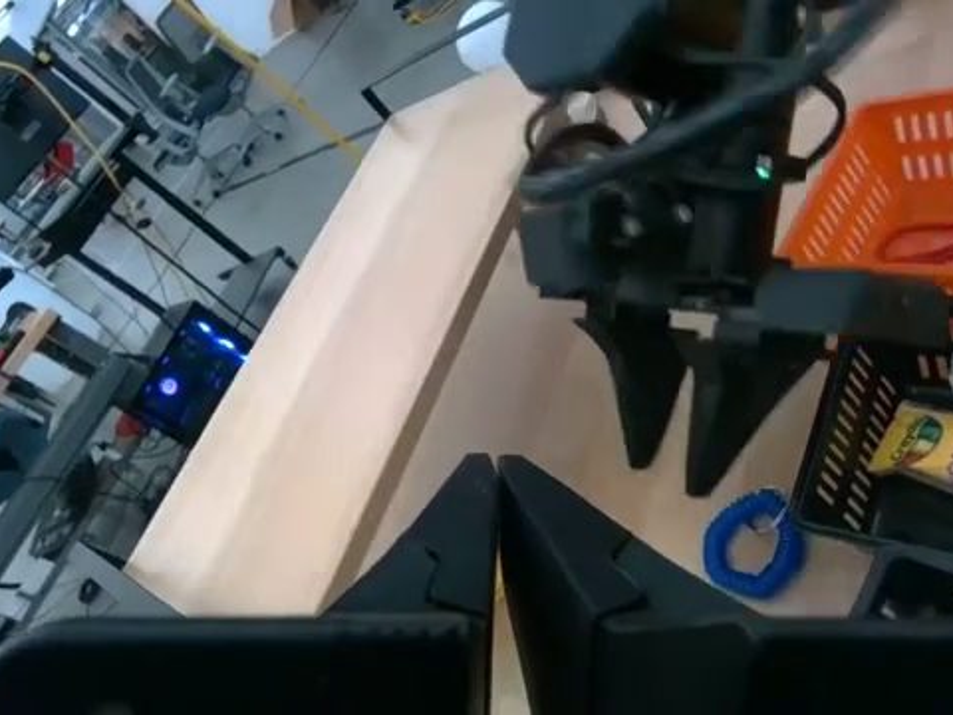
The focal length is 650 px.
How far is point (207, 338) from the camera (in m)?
2.519
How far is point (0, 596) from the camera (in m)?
2.831
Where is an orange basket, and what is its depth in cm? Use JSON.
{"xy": [944, 155], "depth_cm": 33.3}
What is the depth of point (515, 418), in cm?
46.2
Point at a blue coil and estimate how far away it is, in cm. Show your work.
Location: (763, 584)
Edge pixels: (730, 507), (776, 595)
Span in pixels = √((776 - 730)² + (595 - 507)²) = 99 px
Real span ≈ 4.5 cm
Depth = focal length × real span / span in pixels = 650 × 4.5 / 99 = 29.5 cm
